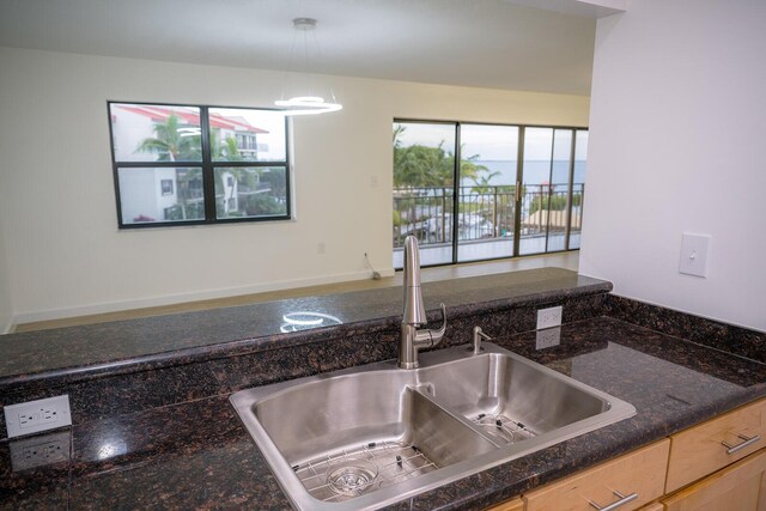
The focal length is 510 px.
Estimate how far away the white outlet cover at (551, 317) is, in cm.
177.1
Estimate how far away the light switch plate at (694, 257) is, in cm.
160.5
